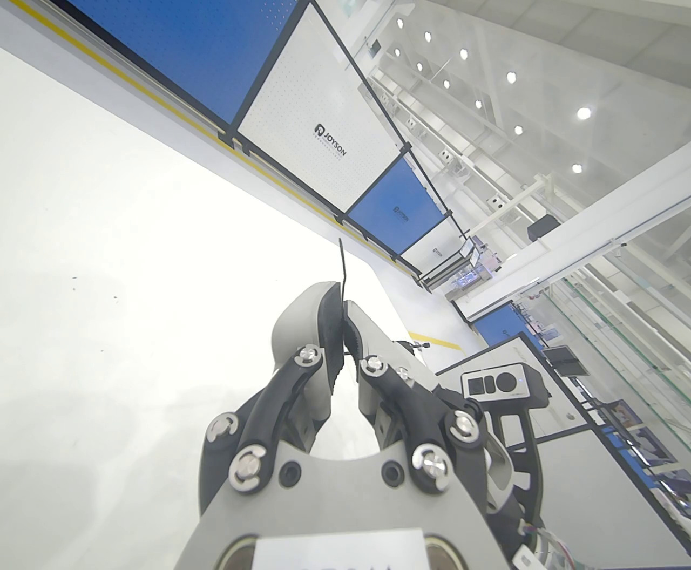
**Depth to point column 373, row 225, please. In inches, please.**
108.9

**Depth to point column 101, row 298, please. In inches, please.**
7.9

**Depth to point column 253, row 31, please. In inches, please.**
57.2

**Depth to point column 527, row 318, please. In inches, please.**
146.0

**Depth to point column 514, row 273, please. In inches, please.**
134.4

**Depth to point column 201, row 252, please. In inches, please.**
12.1

